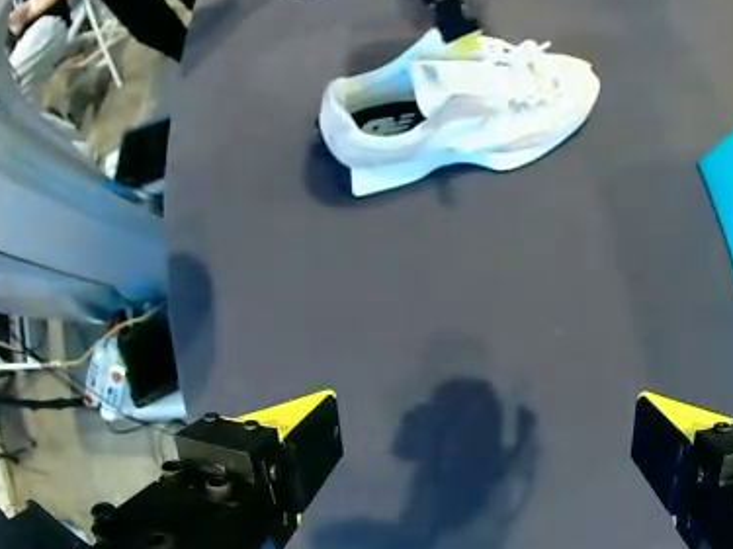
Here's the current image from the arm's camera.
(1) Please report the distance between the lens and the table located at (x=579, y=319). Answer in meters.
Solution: That's 0.356 meters.
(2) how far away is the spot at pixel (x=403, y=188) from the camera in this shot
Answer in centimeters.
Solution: Close to 41.7 centimeters.
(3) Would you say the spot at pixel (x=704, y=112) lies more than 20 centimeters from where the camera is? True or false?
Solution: True.
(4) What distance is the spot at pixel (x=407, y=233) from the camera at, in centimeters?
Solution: 40.7 centimeters.
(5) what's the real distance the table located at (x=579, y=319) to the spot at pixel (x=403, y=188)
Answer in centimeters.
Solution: ~22.1 centimeters
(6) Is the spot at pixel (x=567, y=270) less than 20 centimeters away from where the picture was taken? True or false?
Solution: False.
